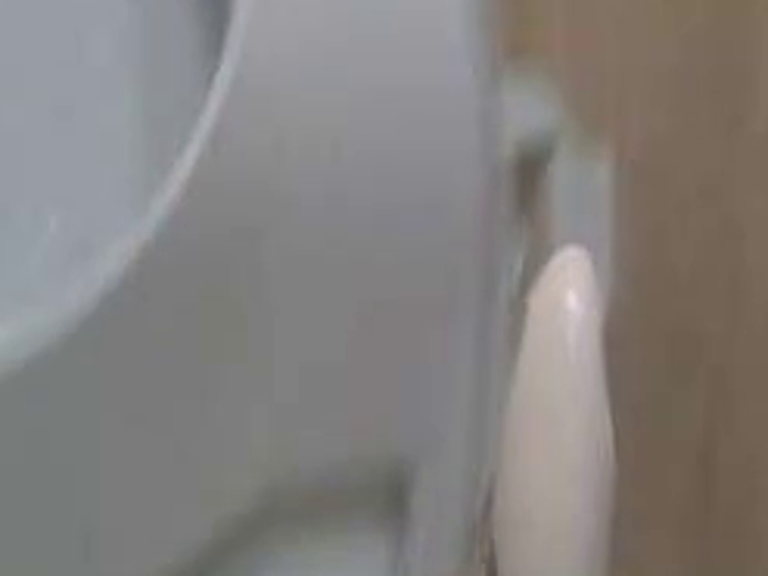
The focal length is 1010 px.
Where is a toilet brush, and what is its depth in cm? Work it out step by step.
Position in the image: (548, 471)
Edge pixels: (495, 502), (614, 502)
Size in the image = 614 - 495 = 119 px
True size ≈ 2.1 cm
Depth = focal length · true size / size in the image = 1010 · 2.1 / 119 = 17.8 cm
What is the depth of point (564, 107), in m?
0.75
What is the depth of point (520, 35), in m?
0.80
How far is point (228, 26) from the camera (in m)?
0.29
